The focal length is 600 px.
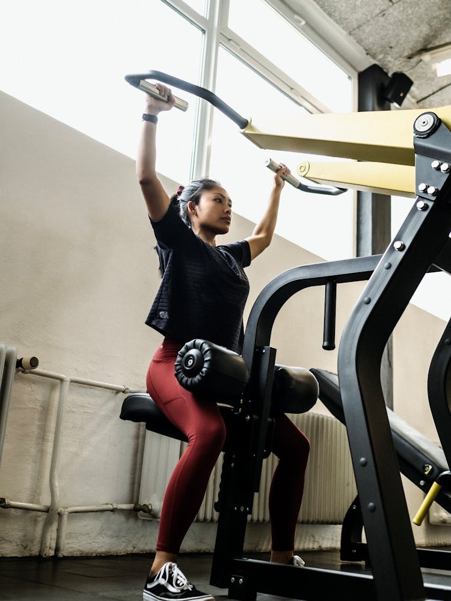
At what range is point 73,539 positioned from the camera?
2.05 m

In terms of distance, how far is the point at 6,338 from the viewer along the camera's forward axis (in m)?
1.99

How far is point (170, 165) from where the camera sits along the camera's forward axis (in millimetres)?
2818

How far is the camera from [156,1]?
115 inches

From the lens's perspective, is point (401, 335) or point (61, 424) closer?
point (61, 424)

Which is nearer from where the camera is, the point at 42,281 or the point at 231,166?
the point at 42,281

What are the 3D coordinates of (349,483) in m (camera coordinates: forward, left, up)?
(3.06, -0.63, -0.93)

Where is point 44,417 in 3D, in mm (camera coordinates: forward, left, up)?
(2061, 616, -398)

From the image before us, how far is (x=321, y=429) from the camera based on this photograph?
2953 mm

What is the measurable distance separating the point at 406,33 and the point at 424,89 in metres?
0.66

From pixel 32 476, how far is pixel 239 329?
34.6 inches

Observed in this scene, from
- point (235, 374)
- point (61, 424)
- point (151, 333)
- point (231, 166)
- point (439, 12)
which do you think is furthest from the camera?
point (439, 12)

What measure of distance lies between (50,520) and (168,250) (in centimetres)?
101

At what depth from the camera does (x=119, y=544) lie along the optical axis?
221 cm

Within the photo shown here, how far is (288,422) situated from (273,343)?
137 cm

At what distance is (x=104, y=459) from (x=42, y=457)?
0.26m

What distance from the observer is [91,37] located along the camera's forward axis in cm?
259

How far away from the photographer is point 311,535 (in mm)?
3027

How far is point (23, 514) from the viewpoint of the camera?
194cm

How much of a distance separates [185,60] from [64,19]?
2.29 feet

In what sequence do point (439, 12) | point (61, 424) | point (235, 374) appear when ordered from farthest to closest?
point (439, 12)
point (61, 424)
point (235, 374)

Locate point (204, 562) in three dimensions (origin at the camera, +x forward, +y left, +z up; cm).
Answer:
(213, 7, -93)

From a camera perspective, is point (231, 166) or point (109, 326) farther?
point (231, 166)
